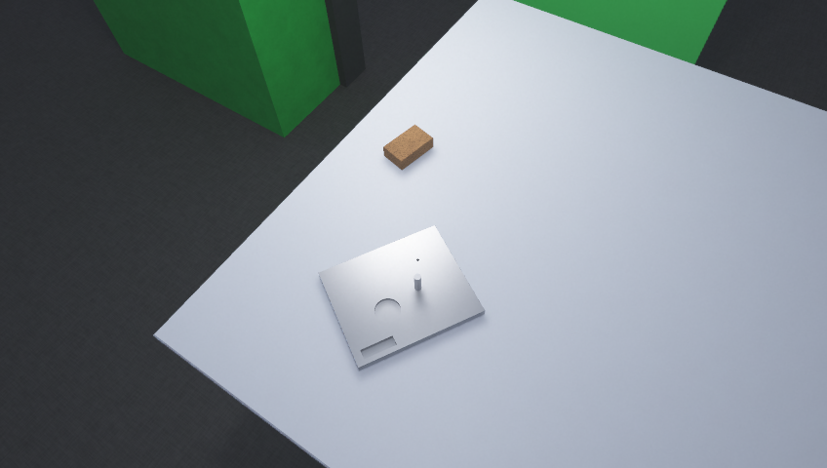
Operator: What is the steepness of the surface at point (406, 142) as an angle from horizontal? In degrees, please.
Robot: 0
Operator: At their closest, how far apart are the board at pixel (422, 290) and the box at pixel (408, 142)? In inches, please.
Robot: 6
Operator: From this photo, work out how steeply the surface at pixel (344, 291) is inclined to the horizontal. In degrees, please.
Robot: 0
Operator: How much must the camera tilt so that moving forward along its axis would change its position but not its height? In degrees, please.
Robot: 57
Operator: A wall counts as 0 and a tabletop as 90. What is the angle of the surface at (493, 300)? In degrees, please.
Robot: 90
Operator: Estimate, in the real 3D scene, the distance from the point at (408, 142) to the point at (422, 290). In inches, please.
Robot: 12
